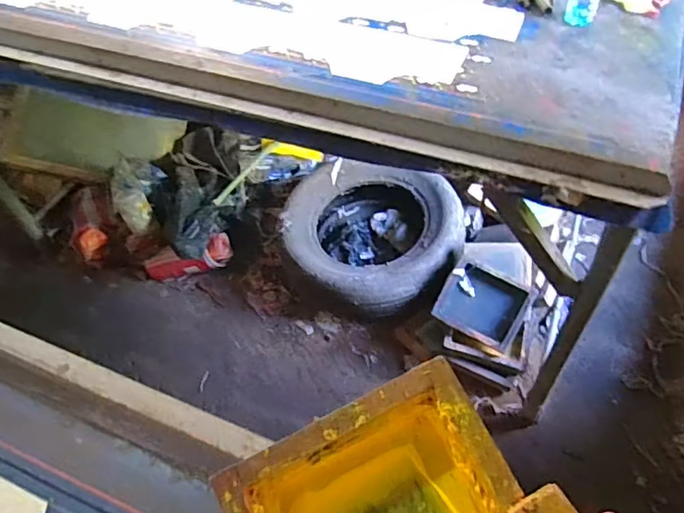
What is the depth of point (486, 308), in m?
1.528
